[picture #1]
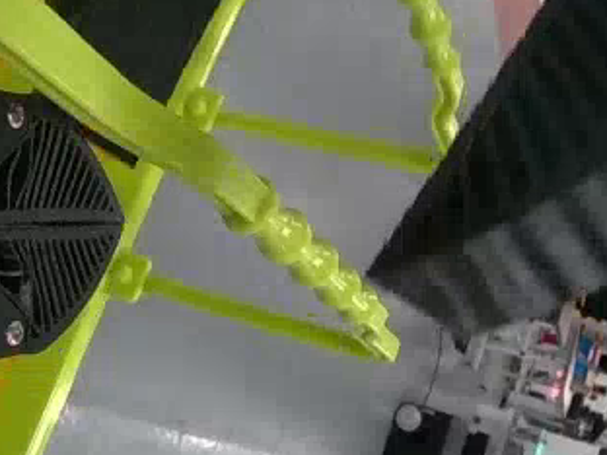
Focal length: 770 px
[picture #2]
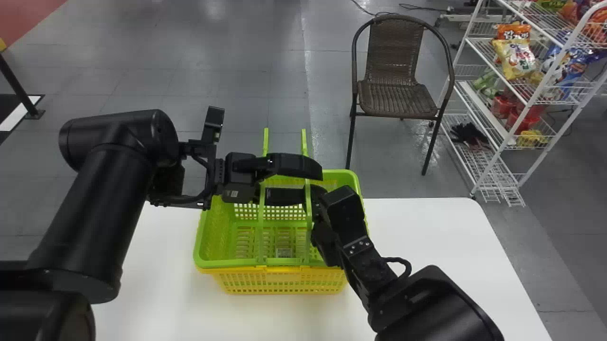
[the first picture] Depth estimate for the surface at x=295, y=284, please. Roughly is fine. 274 cm
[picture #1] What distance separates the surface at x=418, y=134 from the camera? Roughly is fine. 371 cm
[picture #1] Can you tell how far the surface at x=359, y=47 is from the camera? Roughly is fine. 287 cm
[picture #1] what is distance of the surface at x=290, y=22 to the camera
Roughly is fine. 237 cm
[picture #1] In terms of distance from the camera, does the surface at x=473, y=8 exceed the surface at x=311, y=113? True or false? true
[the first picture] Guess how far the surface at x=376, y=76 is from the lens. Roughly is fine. 307 cm
